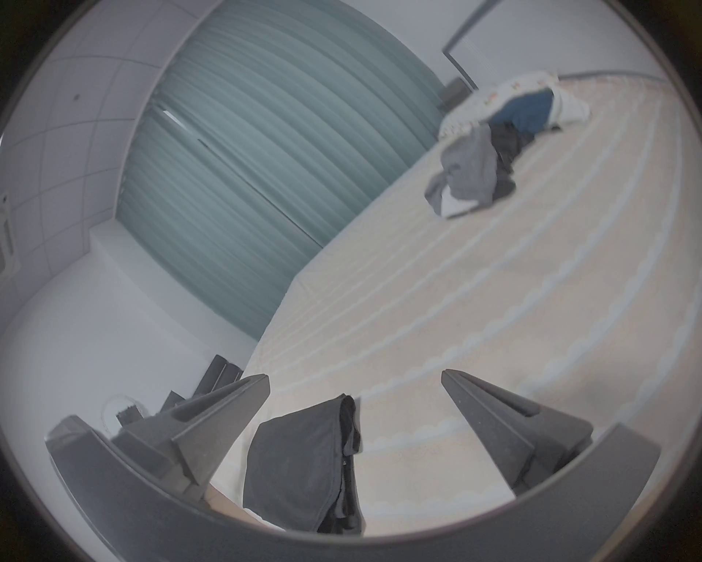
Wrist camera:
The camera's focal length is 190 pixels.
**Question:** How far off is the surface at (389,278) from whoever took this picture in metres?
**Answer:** around 0.422 meters

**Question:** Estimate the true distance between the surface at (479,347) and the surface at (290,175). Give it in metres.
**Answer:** around 1.622 meters

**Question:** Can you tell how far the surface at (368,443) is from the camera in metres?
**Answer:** around 0.193 meters

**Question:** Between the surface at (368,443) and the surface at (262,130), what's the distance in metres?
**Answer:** around 1.830 meters

